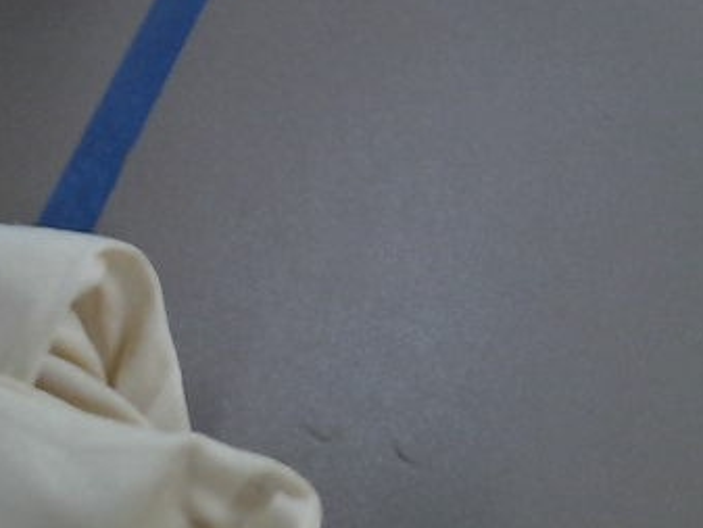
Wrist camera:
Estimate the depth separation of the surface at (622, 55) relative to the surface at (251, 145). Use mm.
Looks like 61 millimetres.
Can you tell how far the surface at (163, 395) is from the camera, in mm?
173 millimetres, roughly.
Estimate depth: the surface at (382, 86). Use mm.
Estimated at 227 millimetres.
